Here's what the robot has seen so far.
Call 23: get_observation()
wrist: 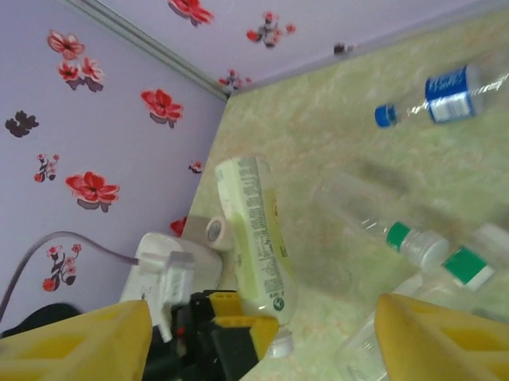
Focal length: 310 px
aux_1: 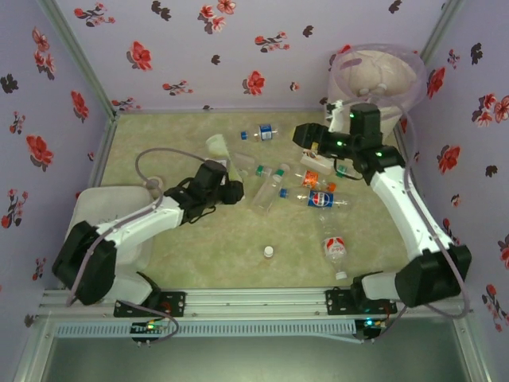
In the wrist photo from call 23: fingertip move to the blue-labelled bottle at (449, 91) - 206 mm to the right / 31 mm up / 276 mm forward
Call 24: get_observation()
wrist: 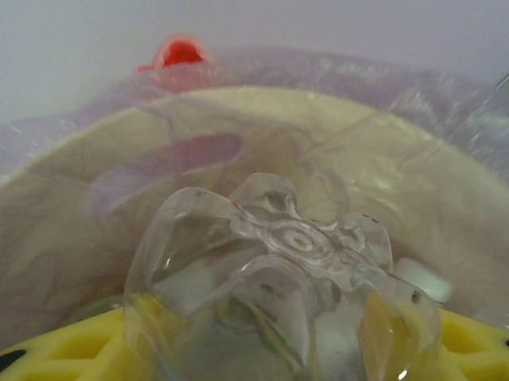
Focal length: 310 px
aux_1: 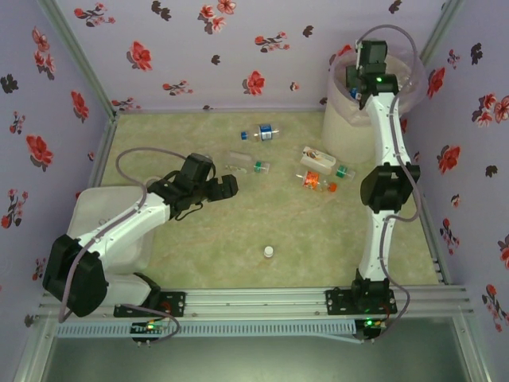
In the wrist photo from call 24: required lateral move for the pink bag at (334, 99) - Right
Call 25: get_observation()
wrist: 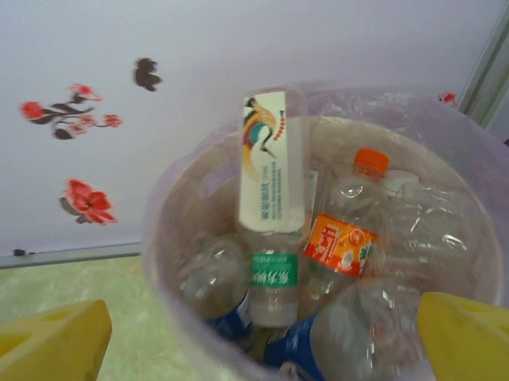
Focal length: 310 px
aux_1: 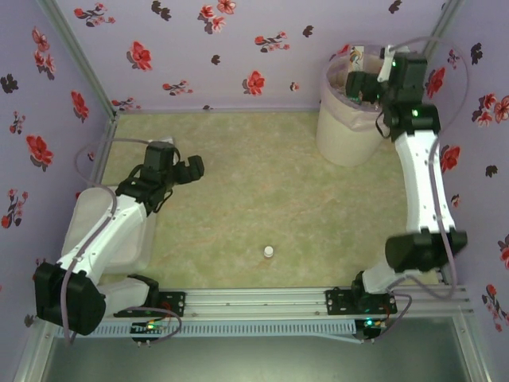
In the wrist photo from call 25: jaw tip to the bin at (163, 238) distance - 173 mm
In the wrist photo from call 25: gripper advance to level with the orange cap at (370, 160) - 204 mm
